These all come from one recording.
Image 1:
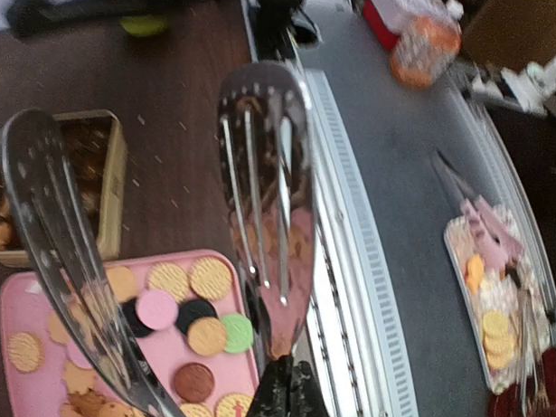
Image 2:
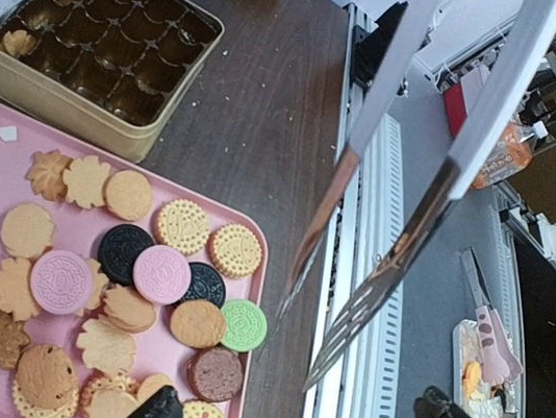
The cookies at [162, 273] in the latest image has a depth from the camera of 24.8 cm.
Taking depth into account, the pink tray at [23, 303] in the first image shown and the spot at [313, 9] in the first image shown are 78.0 cm apart.
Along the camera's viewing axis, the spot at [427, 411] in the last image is 7.9 cm out.
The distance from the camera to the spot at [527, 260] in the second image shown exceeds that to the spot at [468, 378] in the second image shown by 32.1 cm.
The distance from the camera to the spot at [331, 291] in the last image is 35.8 cm.
